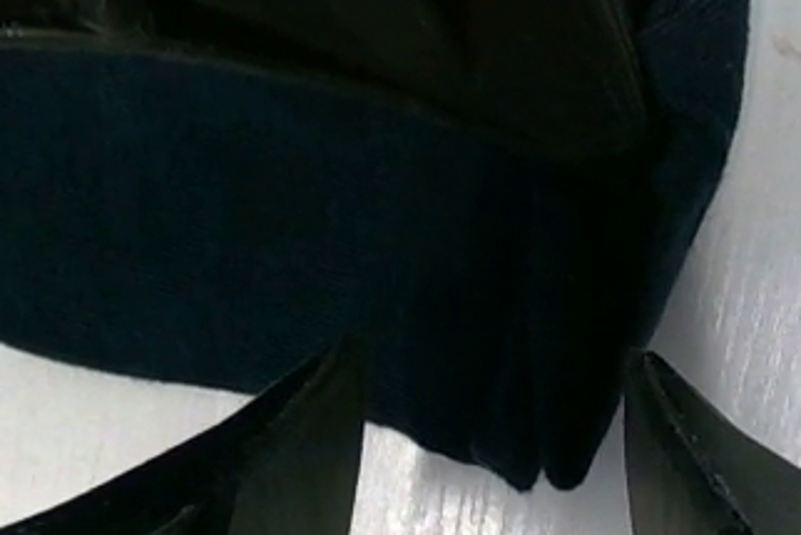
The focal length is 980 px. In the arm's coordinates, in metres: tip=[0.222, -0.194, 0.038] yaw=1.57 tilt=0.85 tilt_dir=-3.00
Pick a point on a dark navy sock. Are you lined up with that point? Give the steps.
Dark navy sock: pixel (128, 215)
Going straight down, the gripper lands at: (523, 344)
Error right in the picture ~ -0.078 m
Error up in the picture ~ 0.022 m
Picture right, in the arm's axes = (cos(yaw), sin(yaw)) = (cos(1.57), sin(1.57)) = (0.001, 1.000)
Picture up, in the arm's axes = (-sin(yaw), cos(yaw)) = (-1.000, 0.001)
Move = error right * picture right + error up * picture up = -0.078 * (0.001, 1.000) + 0.022 * (-1.000, 0.001) = (-0.022, -0.078) m
New position = tip + move = (0.222, -0.194) + (-0.022, -0.078) = (0.200, -0.272) m
Length of the move = sqrt((-0.022)**2 + (-0.078)**2) = 0.081 m
Lined up (within 0.02 m)? 0.081 >= 0.02, so no
